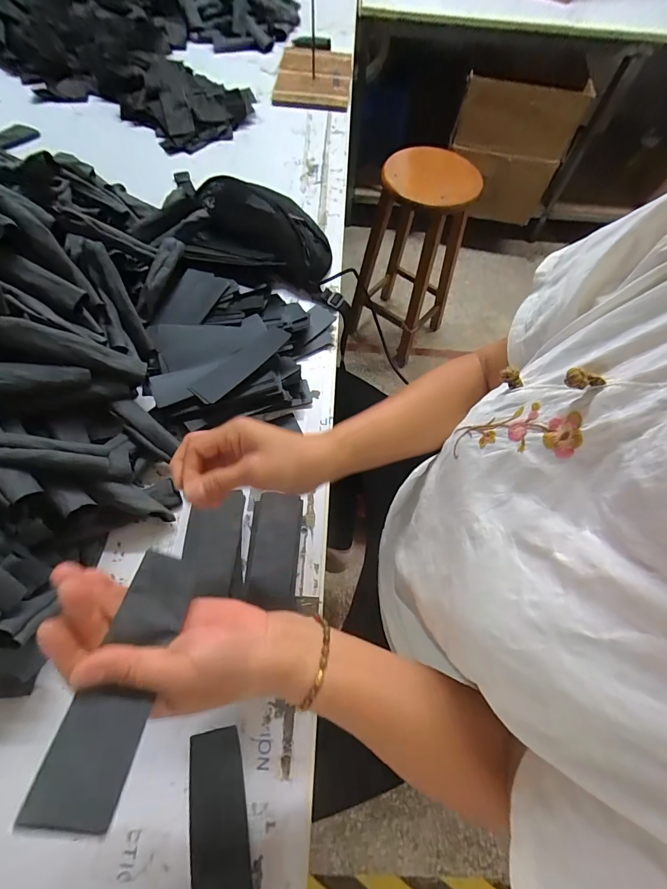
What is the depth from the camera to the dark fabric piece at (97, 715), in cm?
24.4
